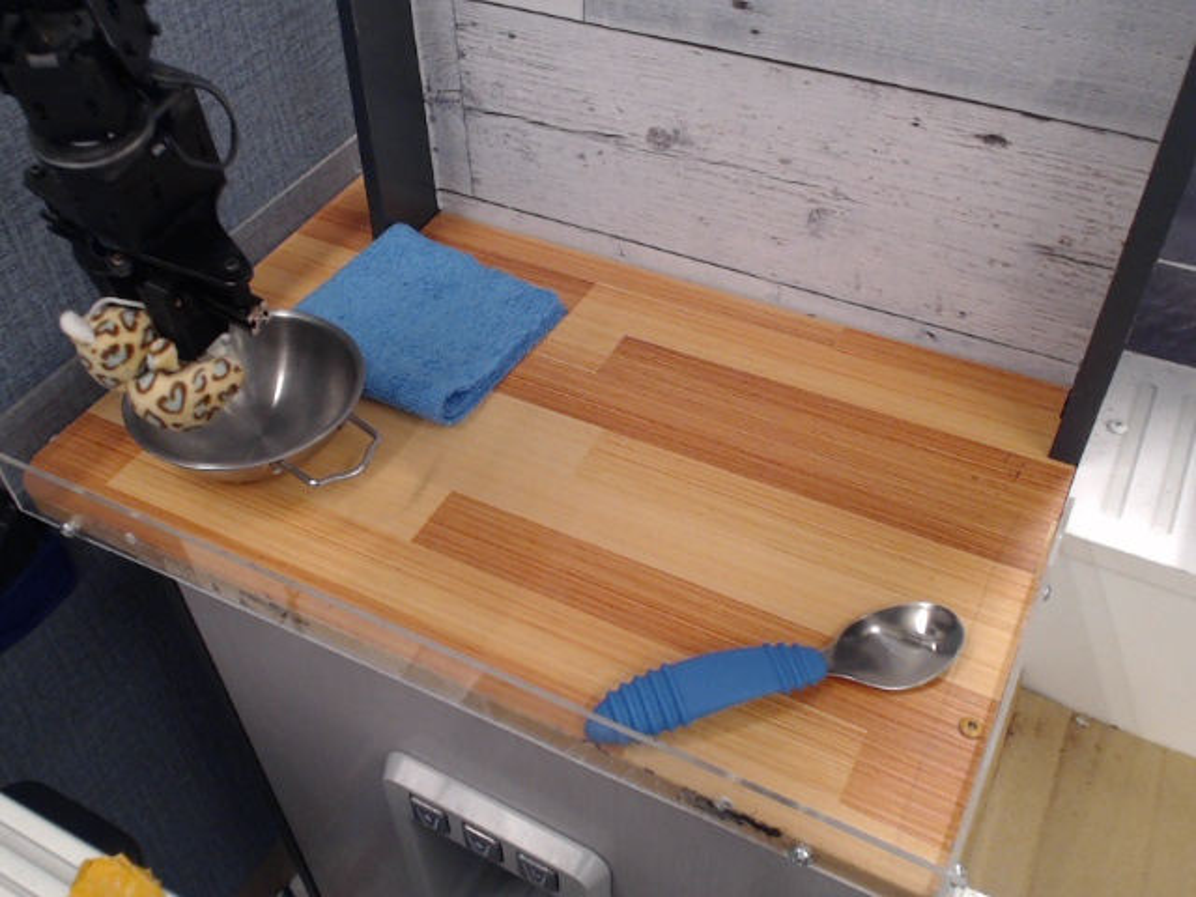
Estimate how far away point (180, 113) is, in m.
0.39
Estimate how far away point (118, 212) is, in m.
0.39
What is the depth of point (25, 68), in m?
0.34
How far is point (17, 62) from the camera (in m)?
0.34
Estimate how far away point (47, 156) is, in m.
0.36
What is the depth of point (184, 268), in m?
0.40
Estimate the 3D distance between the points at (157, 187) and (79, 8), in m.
0.06
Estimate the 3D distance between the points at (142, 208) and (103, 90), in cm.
4.9
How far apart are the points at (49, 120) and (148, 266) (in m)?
0.07
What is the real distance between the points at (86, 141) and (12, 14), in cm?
4.1
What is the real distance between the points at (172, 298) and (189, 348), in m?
0.03
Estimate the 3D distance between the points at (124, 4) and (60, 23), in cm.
2.0
